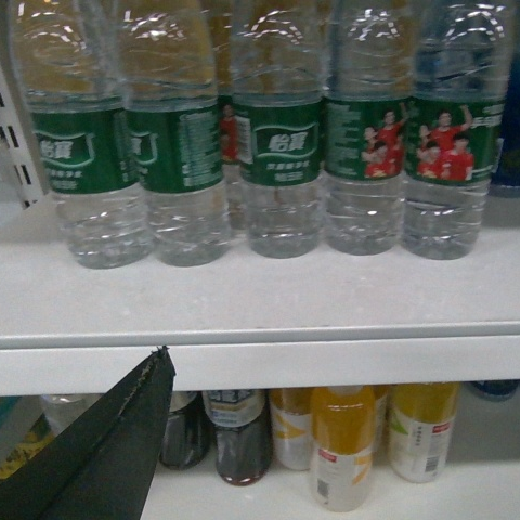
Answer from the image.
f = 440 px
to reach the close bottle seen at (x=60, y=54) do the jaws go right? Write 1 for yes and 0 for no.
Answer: 0
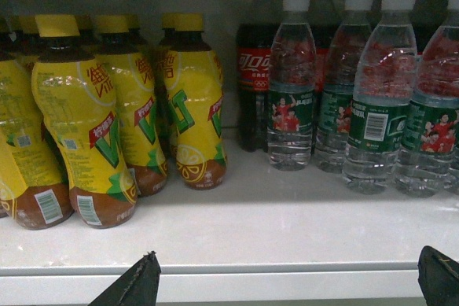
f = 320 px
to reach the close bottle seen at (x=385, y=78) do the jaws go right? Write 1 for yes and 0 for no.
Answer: 1
